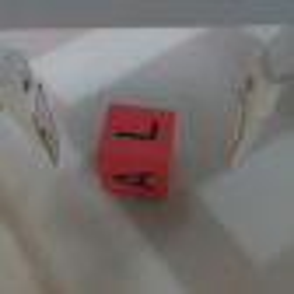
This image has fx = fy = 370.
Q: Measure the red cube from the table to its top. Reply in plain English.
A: In this pose, the height of the red cube is 3.7 cm.
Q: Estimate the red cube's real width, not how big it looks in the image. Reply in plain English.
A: Side to side, the width of the red cube is about 3.3 cm.
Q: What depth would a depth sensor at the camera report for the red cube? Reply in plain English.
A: Along the camera's viewing axis, the red cube is 17.2 cm out.
